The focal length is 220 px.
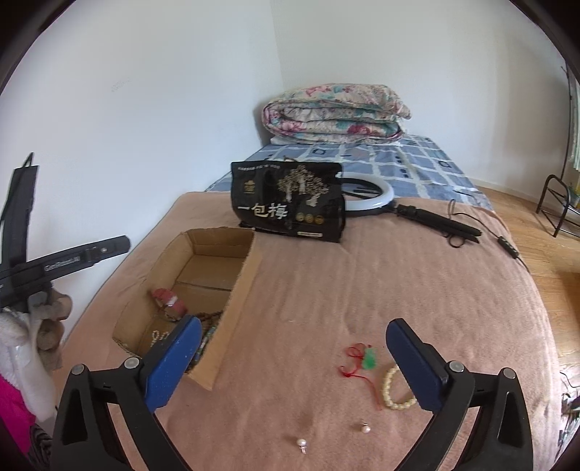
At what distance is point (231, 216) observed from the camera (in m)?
0.545

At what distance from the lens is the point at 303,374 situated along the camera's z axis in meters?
0.240

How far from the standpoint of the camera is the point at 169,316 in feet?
1.027

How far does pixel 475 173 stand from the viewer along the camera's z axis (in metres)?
1.193

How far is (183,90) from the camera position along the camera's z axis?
54.5 centimetres

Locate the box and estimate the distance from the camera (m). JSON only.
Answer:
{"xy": [214, 261], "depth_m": 0.412}

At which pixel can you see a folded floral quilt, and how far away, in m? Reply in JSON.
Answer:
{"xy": [334, 114], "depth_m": 0.927}

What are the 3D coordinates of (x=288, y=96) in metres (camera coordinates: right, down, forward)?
(-0.013, -0.764, 0.903)

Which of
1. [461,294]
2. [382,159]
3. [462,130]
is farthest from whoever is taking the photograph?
[462,130]

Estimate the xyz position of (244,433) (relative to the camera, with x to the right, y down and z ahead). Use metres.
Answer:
(-0.053, 0.206, 0.187)

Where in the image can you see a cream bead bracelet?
(393, 392)

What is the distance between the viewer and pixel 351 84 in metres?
0.829

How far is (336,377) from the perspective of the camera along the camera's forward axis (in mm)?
231

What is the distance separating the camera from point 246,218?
1.542 ft

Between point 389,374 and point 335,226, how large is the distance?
0.864ft

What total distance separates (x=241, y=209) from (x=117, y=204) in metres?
0.345

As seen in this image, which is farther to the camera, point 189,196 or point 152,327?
point 189,196

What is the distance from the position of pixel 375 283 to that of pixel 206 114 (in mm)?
811

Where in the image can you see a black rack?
(558, 202)

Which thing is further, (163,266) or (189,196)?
(189,196)

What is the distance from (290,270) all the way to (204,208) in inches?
14.29

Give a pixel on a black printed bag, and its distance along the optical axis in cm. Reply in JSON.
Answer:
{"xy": [288, 201], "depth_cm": 42.0}
